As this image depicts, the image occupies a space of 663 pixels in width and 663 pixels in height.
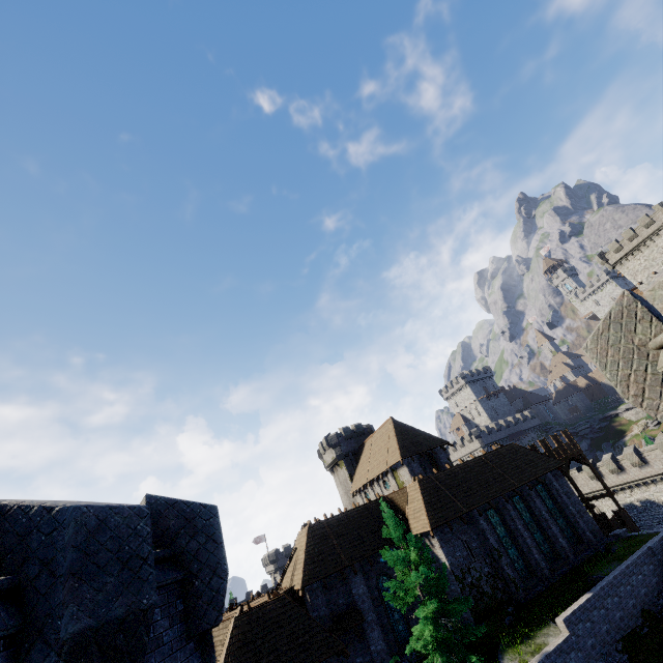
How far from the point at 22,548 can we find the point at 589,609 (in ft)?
88.8

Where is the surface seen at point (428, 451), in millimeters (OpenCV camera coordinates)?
(10911, 13479, 37344)

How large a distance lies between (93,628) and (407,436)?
125ft

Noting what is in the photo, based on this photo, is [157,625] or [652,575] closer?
[157,625]

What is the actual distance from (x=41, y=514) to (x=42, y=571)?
577mm

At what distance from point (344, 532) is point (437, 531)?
675cm

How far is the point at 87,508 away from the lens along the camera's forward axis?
3.87 m

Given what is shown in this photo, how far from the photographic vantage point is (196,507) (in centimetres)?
629

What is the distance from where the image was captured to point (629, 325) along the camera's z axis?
604cm

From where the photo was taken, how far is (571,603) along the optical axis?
68.4ft

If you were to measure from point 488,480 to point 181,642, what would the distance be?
2803 cm

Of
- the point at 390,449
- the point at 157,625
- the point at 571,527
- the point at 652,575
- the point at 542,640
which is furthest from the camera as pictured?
the point at 390,449

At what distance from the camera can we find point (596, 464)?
4606 centimetres

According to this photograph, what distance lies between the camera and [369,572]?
23.2 meters

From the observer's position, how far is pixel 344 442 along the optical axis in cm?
5025

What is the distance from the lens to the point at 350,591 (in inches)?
876

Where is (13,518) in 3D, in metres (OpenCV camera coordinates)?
(-3.57, 2.10, 3.73)

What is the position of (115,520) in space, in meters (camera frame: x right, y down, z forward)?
(-2.71, 2.37, 4.16)

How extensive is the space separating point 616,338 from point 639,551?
26659mm

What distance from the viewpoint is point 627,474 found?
4241 cm

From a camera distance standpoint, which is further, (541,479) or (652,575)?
(541,479)

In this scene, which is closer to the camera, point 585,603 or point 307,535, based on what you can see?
point 585,603

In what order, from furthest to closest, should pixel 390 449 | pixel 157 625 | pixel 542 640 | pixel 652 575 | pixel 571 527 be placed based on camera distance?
pixel 390 449 > pixel 571 527 > pixel 652 575 > pixel 542 640 > pixel 157 625
